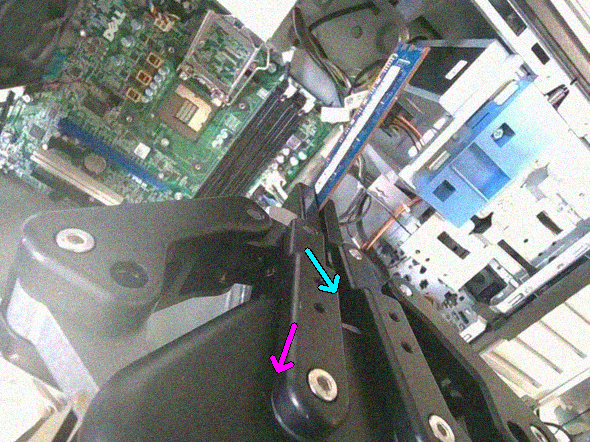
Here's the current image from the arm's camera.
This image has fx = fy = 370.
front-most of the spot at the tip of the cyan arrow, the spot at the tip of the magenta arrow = spot at the tip of the magenta arrow
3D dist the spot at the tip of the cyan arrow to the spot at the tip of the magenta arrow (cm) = 3.0
